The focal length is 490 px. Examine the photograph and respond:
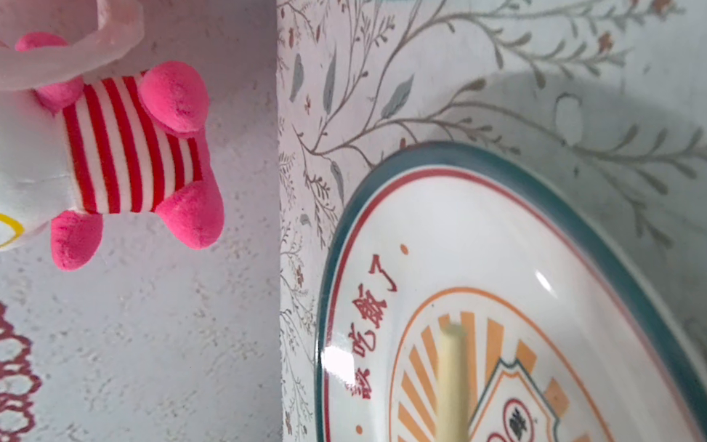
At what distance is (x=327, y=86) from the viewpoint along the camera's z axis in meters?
0.271

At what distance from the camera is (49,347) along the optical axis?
0.437m

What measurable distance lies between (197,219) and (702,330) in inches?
13.02

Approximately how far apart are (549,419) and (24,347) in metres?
0.441

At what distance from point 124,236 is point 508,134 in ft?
1.264

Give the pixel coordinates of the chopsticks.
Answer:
(450, 427)

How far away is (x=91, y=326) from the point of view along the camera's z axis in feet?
1.461

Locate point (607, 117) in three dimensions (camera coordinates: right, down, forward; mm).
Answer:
(55, -21, 100)

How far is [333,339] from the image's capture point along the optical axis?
8.28 inches

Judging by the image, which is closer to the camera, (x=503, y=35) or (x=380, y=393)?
(x=503, y=35)

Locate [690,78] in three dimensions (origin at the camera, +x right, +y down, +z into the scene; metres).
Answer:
(0.062, -0.025, 0.082)

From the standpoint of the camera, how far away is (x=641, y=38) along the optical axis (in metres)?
0.093

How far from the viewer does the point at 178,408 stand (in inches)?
18.94

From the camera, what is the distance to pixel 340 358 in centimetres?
21.0

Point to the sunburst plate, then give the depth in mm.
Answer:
[513, 217], 100 mm

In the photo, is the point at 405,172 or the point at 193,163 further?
the point at 193,163

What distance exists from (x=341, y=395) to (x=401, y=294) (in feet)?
0.217

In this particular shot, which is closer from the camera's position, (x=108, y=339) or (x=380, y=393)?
(x=380, y=393)

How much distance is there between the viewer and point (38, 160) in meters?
0.319
